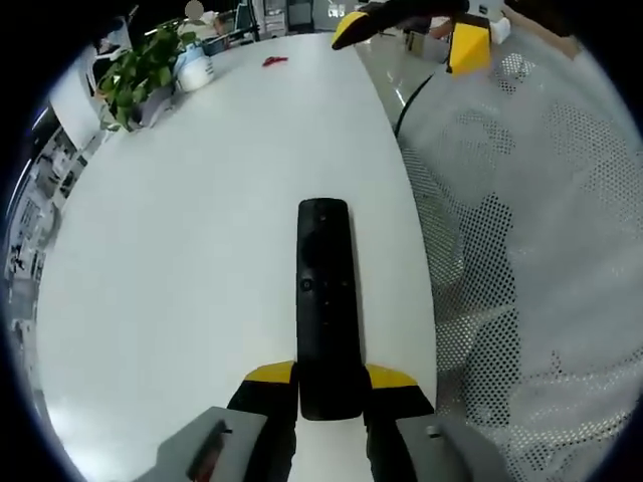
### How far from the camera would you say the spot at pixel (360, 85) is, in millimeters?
Approx. 266 mm

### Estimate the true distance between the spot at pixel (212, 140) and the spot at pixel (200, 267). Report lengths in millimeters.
Approx. 186 mm

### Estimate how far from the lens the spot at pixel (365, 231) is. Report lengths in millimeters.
Approx. 157 mm

